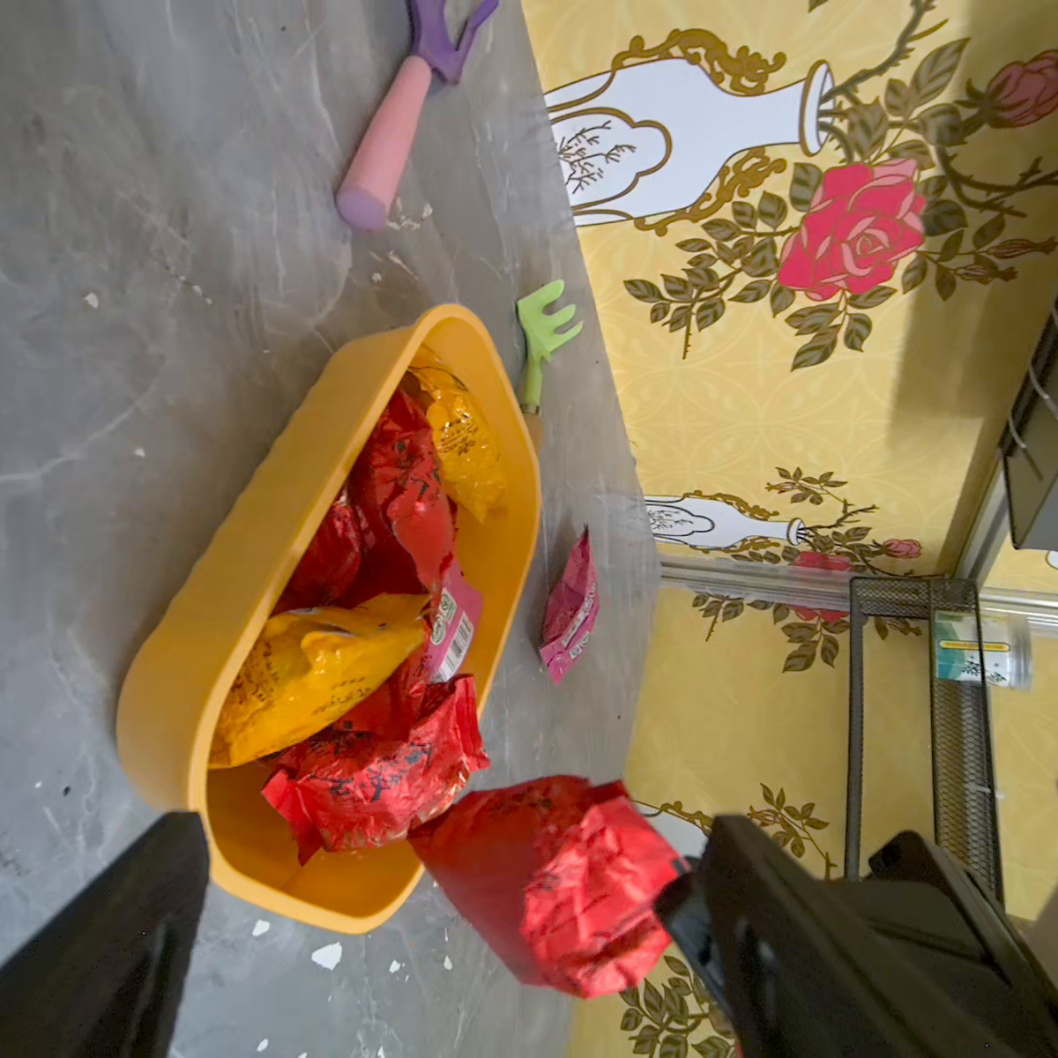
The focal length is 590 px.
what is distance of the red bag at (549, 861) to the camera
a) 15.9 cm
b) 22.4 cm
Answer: a
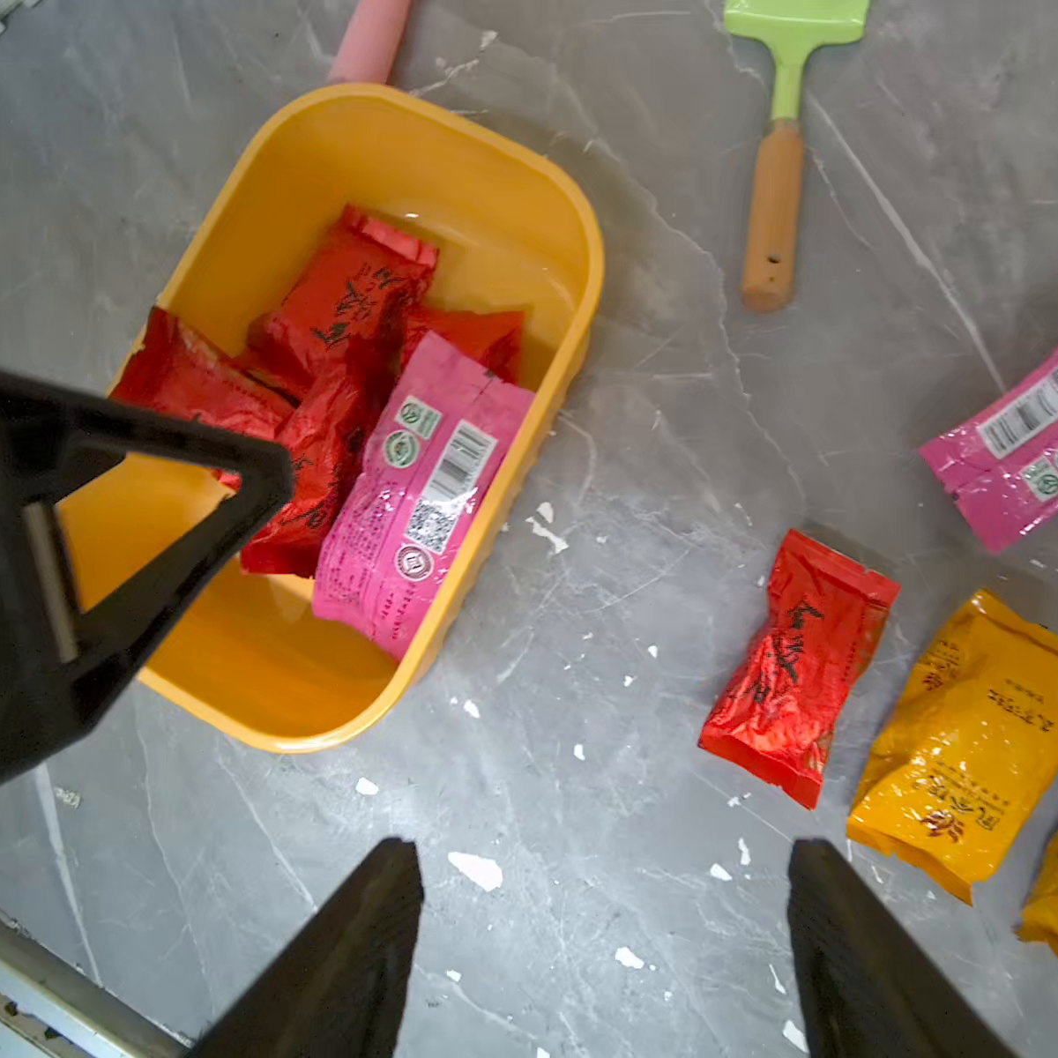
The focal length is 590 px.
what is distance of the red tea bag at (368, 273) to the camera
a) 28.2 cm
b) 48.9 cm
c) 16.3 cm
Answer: a
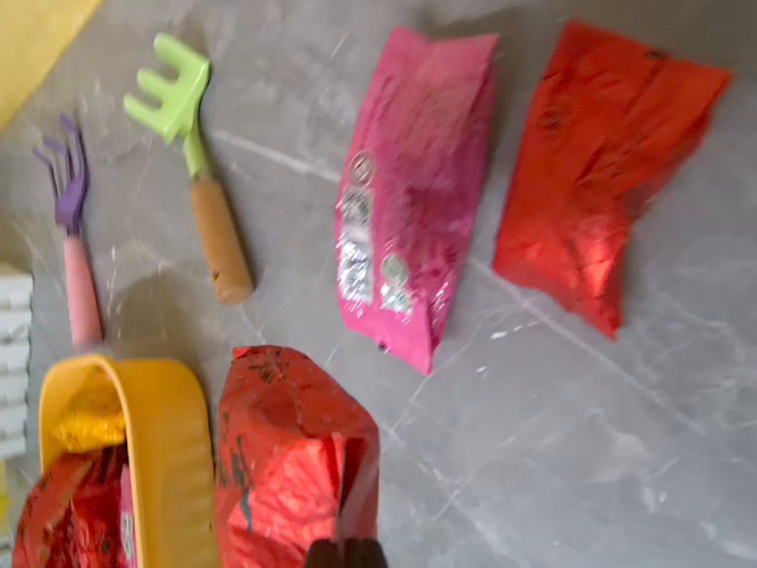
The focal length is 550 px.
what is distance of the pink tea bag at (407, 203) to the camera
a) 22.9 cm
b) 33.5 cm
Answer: a
